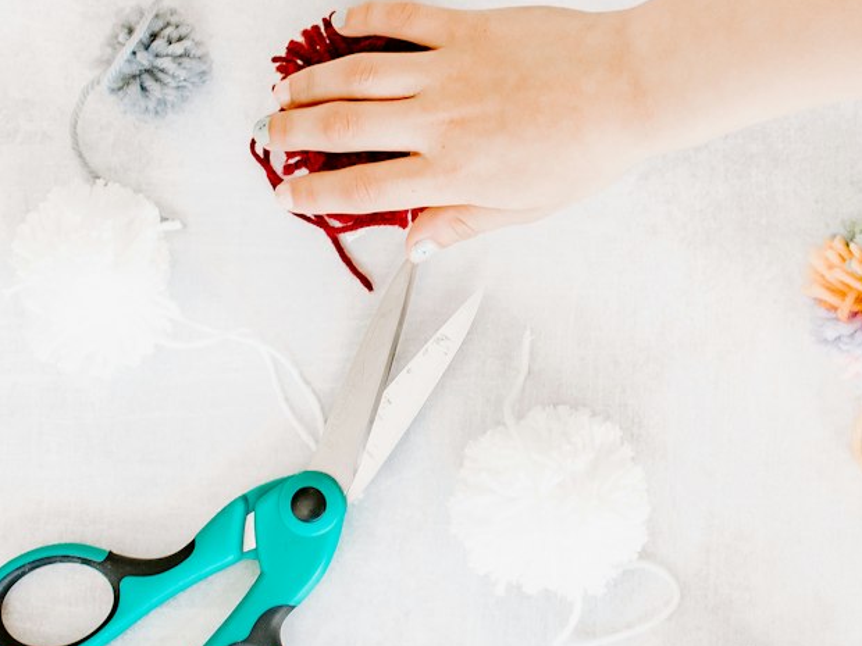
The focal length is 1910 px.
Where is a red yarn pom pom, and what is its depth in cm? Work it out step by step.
Location: (316, 159)
Edges: (327, 17), (362, 286)
Apparent span = sqrt((362 - 327)^2 + (286 - 17)^2) = 271 px
Real span ≈ 8.9 cm
Depth = focal length * real span / apparent span = 1910 * 8.9 / 271 = 62.7 cm
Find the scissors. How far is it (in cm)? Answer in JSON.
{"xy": [237, 538], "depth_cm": 67.4}
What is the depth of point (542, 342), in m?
0.702
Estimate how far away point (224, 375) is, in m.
0.698
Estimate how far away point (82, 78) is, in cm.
70.0
